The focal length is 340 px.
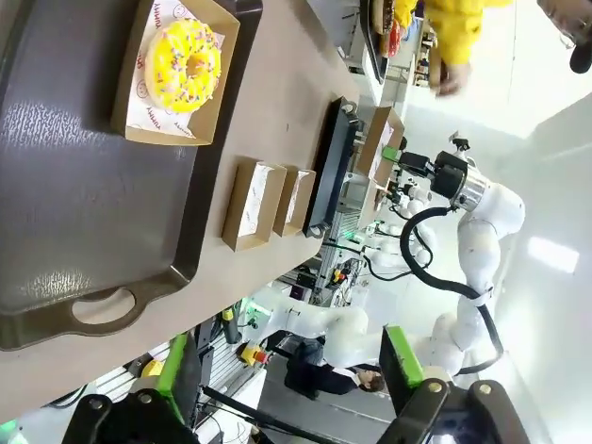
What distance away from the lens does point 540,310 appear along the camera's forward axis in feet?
7.988

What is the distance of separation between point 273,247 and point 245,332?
1.550 feet

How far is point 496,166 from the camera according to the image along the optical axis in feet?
12.732

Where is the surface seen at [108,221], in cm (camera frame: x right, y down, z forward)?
(-17.9, -0.1, 29.4)

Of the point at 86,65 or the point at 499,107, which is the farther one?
the point at 499,107

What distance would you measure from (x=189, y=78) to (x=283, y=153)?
361 millimetres

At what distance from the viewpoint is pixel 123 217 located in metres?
0.310

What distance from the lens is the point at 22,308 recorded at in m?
0.214

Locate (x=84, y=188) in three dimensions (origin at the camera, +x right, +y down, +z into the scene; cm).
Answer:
(-18.3, -3.0, 25.6)

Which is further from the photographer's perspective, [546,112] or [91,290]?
[546,112]

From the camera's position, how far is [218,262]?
1.751ft

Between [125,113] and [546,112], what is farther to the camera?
[546,112]

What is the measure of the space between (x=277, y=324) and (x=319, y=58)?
0.822 m

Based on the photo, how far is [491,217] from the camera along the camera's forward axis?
611 millimetres

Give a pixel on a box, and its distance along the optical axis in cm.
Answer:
(221, 75), 33.8 cm

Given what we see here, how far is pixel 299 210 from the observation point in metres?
0.794

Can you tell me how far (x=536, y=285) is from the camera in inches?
104.06

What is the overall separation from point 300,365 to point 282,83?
346.1 cm
